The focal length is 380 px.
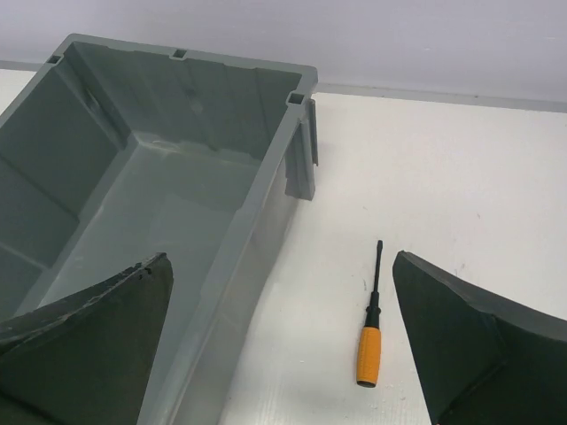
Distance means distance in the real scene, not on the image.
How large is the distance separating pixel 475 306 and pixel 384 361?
0.324 metres

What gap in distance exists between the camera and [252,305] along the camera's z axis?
1.315 feet

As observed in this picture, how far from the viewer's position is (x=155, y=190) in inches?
20.24

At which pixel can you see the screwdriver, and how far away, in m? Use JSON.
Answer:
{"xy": [368, 341], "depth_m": 0.376}

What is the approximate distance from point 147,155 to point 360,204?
30.6 cm

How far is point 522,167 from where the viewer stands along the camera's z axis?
0.473 metres

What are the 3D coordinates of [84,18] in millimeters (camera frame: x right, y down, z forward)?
(-304, -297, 585)

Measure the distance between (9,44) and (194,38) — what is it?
366 millimetres

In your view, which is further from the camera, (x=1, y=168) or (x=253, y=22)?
(x=253, y=22)

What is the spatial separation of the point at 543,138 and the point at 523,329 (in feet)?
1.713

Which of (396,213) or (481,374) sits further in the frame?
(396,213)

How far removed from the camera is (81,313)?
8.8 centimetres

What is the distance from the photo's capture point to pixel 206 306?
0.843ft

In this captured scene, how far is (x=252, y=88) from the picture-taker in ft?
1.291

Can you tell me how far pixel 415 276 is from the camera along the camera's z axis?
0.418 ft

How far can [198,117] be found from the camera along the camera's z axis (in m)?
0.467

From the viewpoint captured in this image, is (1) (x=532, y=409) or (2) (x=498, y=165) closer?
(1) (x=532, y=409)

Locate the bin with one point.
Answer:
(260, 237)

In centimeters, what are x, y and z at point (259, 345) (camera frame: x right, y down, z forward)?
(-2.6, 14.1, 40.3)
